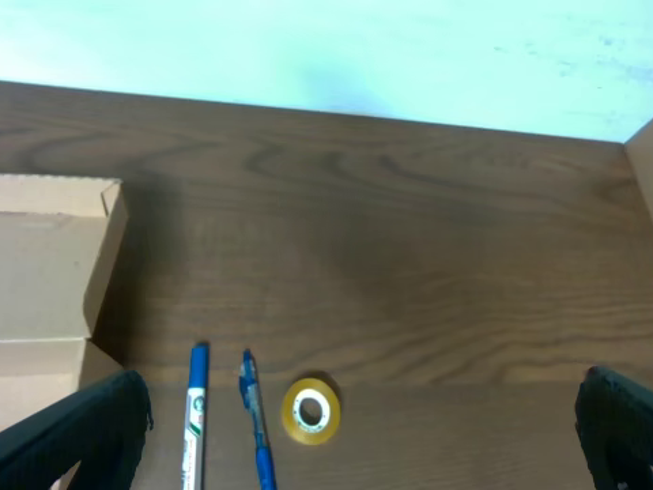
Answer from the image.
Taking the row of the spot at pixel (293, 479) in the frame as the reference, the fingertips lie above it.
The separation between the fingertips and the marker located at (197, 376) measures 355 mm.
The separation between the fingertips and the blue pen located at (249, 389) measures 351 mm.
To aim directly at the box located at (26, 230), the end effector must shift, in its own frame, down.
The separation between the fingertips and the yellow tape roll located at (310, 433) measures 335 mm.
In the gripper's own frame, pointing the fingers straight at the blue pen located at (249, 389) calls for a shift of 105 mm left and 226 mm down.
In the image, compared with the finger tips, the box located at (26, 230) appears higher.
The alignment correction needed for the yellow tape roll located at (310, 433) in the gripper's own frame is 45 mm left and 251 mm down.
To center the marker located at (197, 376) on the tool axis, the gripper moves 150 mm left and 208 mm down.
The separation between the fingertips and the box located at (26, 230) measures 405 mm.
